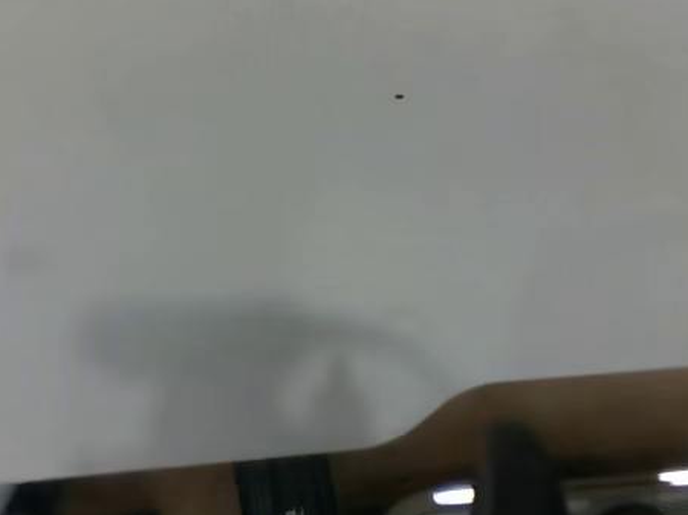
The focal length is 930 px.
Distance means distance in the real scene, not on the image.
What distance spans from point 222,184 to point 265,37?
0.225 ft

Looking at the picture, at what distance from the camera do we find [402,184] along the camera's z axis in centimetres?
42.3

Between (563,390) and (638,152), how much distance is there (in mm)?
114

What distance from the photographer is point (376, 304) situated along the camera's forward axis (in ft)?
1.379

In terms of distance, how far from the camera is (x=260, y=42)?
0.420m

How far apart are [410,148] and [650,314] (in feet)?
0.436

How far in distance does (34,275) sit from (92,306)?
0.028 meters

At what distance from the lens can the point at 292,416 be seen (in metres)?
0.415

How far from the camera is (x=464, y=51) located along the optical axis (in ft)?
1.404

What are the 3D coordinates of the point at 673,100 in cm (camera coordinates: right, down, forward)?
(15.0, -7.2, 43.6)

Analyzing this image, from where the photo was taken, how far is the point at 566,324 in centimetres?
42.8

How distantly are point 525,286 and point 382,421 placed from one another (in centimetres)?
8.9

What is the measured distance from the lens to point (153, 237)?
0.412 meters

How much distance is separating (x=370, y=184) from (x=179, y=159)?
0.282 ft

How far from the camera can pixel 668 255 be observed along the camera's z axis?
0.433 metres

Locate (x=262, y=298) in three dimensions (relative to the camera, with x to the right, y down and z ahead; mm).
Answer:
(-36, 18, 416)

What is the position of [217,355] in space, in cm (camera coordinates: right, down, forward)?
(-5.6, 4.4, 41.3)

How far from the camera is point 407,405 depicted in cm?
42.0
